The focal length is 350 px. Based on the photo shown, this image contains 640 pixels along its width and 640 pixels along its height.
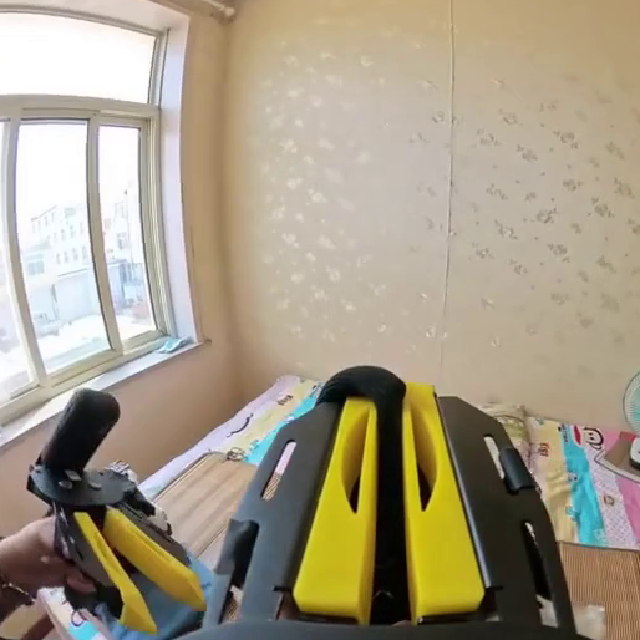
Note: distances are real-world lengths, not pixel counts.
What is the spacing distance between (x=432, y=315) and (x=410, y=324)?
12.4 cm

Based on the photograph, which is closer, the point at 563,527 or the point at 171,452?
the point at 563,527

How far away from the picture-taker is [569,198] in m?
1.259

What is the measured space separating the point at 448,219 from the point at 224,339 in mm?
1518

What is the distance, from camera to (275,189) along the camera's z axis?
1.971 metres

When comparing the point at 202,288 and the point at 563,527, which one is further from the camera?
the point at 202,288

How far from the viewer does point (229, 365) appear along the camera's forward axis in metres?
2.318

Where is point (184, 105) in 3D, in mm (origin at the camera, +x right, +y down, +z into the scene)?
(-811, -1268, 1848)

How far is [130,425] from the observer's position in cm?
168.1

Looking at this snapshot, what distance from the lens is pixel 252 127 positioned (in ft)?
6.470

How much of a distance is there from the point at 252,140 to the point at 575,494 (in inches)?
93.76

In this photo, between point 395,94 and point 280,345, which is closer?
point 395,94

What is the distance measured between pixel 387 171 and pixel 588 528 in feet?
5.639

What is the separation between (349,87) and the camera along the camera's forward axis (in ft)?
5.423

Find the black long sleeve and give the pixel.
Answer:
(362,380)

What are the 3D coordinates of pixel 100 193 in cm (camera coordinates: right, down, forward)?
(-121.0, -73.2, 173.6)

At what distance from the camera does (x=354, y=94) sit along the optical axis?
5.404 feet

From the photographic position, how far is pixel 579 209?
1.245 m
